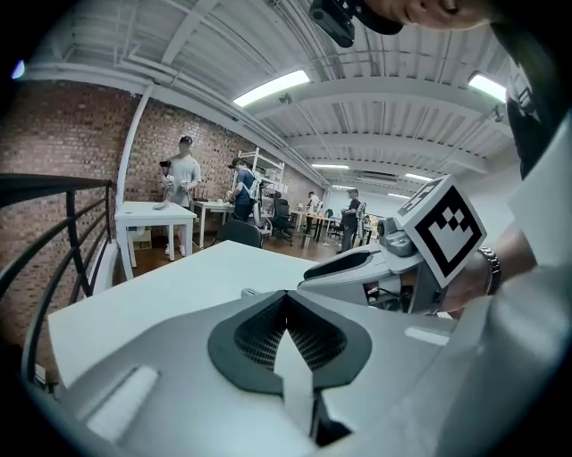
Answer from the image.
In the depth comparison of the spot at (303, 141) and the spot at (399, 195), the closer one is the spot at (303, 141).
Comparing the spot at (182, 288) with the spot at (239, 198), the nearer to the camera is the spot at (182, 288).
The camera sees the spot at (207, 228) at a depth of two hundred sixty-two centimetres.
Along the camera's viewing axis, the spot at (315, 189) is six hundred seven centimetres out.
